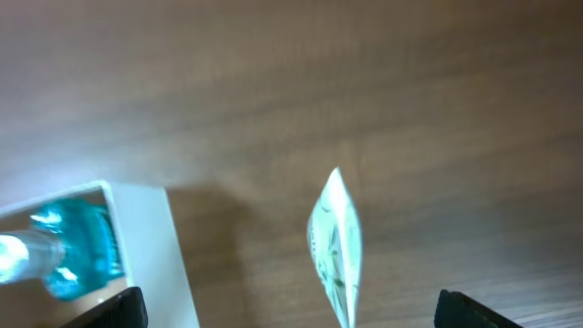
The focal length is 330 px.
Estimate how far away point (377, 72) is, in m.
0.36
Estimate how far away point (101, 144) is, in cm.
38.0
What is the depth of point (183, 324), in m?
0.33
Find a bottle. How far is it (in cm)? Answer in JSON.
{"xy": [62, 251], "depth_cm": 22.6}
